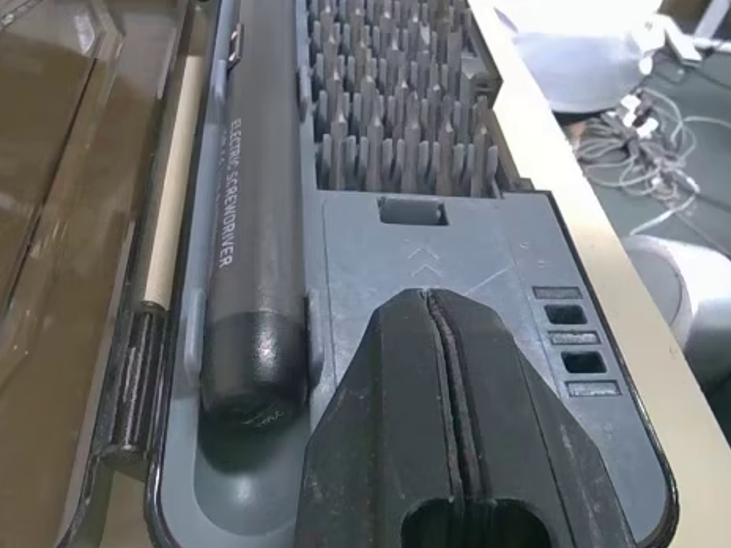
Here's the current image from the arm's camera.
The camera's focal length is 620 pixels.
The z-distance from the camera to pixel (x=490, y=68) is 19.0 centimetres.
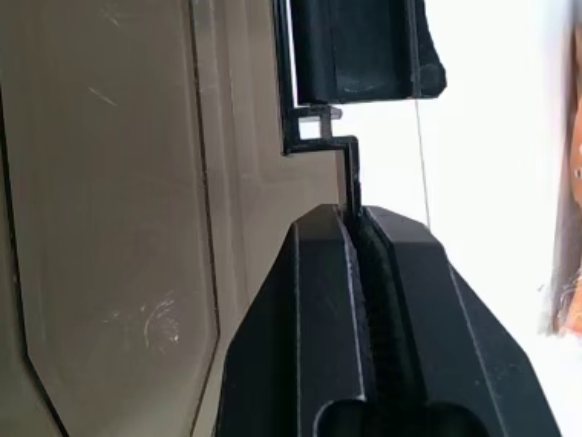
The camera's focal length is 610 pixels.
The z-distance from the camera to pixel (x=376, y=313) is 7.5 centimetres.
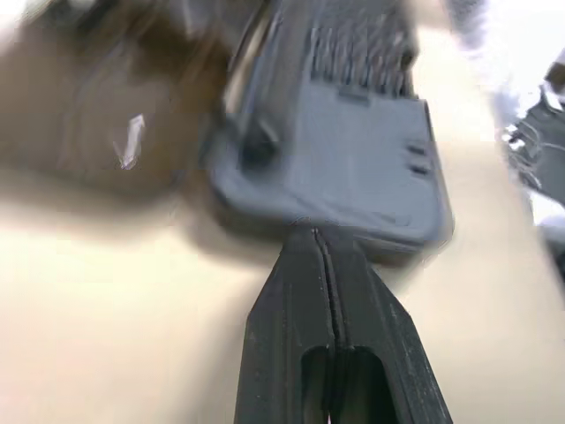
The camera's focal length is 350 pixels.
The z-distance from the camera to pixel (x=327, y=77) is 13.9 centimetres.
